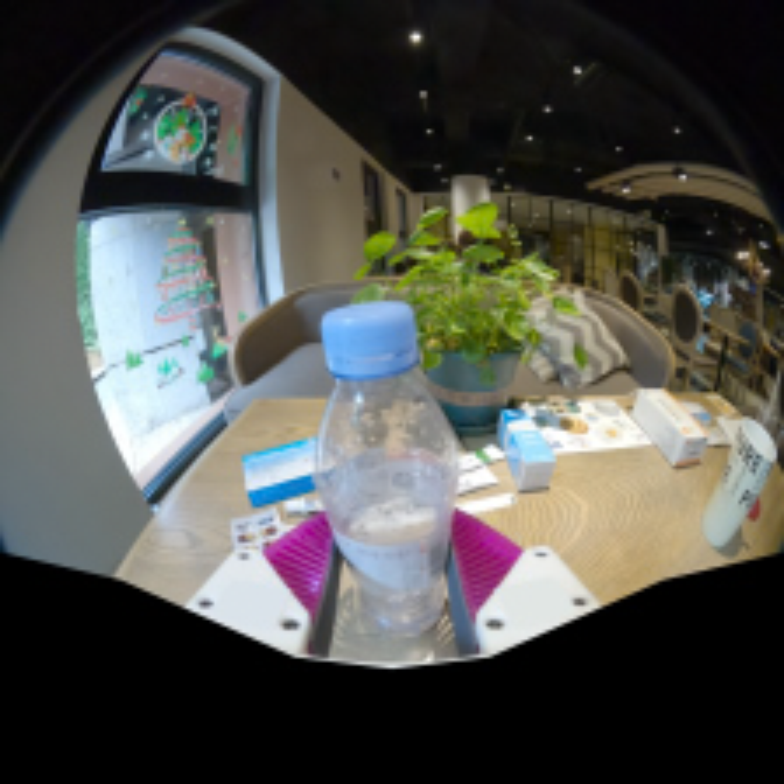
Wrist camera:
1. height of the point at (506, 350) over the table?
roughly 12.1 cm
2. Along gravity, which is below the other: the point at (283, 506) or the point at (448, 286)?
the point at (283, 506)
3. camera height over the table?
roughly 23.1 cm
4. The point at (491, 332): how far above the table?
roughly 14.8 cm
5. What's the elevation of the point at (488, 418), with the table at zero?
roughly 2.3 cm
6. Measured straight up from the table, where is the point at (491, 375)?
roughly 8.9 cm
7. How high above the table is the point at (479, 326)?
roughly 15.4 cm
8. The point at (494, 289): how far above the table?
roughly 19.6 cm
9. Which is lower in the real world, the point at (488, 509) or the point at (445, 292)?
the point at (488, 509)
